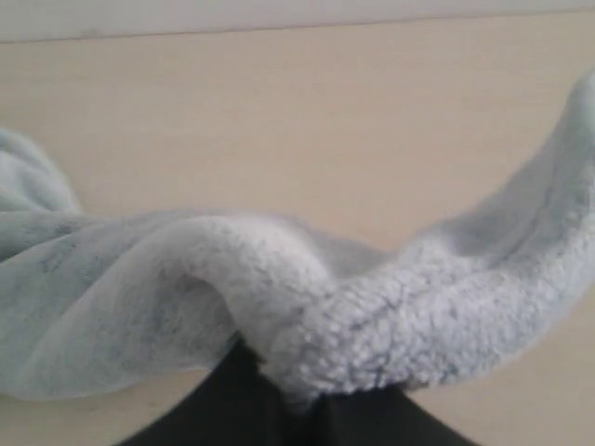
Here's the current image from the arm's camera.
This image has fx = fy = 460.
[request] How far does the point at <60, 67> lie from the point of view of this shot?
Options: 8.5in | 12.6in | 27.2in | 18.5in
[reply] 18.5in
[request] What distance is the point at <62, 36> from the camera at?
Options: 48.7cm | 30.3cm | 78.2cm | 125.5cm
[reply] 48.7cm
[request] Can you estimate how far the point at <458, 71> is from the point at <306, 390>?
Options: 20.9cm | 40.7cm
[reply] 40.7cm
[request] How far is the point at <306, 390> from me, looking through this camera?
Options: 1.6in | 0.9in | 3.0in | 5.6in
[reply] 3.0in
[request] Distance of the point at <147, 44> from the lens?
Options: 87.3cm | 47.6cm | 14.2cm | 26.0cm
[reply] 47.6cm
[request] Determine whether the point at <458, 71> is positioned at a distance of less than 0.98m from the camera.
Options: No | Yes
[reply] Yes
